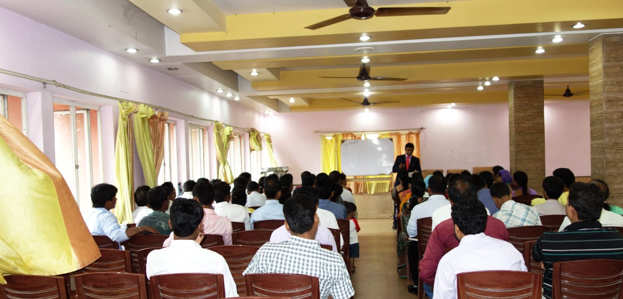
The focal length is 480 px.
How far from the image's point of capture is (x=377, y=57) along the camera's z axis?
6829 mm

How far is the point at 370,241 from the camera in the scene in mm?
7708

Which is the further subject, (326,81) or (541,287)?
(326,81)

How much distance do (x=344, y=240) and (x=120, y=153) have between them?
306 centimetres

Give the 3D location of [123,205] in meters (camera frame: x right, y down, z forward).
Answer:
(-2.22, 0.66, 5.68)

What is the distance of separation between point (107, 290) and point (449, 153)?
1172 cm

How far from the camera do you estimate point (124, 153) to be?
5692mm

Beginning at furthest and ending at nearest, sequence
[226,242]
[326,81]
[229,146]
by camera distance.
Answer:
[229,146] → [326,81] → [226,242]

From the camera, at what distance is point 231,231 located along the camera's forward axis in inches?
155

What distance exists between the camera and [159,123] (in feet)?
22.1

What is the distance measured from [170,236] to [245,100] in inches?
321

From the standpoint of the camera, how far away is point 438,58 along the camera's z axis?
22.3 feet

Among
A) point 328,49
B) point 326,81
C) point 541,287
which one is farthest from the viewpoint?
point 326,81

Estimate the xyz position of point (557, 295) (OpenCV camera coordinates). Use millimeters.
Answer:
(1215, 721, 2326)

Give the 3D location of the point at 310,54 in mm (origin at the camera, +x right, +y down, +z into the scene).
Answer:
(-10, -1212, 6086)

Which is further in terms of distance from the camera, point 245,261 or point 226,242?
point 226,242

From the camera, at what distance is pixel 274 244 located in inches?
92.5

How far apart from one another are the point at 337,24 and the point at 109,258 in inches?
130

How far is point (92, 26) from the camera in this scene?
4.49 metres

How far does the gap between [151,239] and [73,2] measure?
2.06m

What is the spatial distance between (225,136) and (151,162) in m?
3.41

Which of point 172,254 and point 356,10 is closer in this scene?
point 172,254

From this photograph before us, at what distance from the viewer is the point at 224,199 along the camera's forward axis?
499cm
